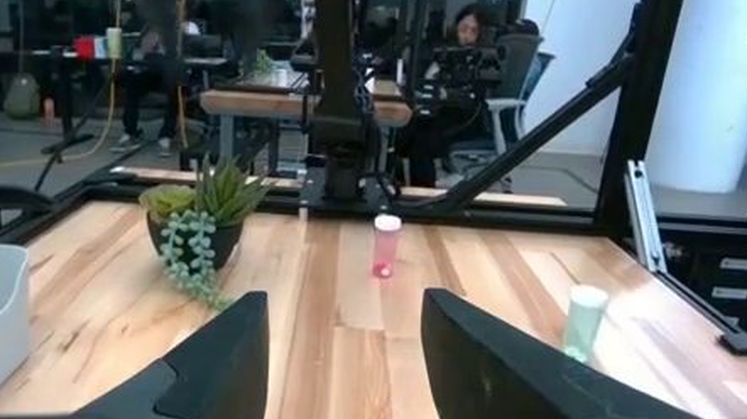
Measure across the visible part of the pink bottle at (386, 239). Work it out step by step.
Real size ≈ 6.8 cm
Edge pixels: (385, 278), (388, 215)
Size in pixels = √((388 - 385)² + (278 - 215)²) = 63 px
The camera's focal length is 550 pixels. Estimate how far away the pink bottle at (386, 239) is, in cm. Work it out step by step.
Distance from the camera = focal length × real size / size in pixels = 550 × 6.8 / 63 = 59.4 cm
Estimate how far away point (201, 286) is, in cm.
52.5
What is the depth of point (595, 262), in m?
0.655
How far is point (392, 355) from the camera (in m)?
0.446
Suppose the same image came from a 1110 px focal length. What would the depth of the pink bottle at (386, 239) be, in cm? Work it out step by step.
Distance from the camera = focal length × real size / size in pixels = 1110 × 6.8 / 63 = 119.8 cm
